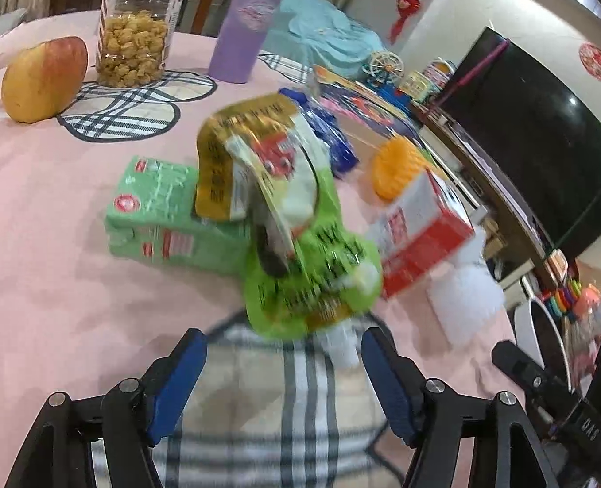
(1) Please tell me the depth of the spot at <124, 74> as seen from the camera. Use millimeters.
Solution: 216 mm
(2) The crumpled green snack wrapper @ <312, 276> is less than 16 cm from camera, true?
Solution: Yes
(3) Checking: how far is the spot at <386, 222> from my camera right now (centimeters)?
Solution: 19.1 cm
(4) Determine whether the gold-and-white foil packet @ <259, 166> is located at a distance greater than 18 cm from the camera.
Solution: No
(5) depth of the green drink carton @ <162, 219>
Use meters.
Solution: 0.116 m
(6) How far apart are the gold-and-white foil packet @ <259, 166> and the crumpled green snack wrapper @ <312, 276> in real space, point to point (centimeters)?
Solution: 5.6 cm
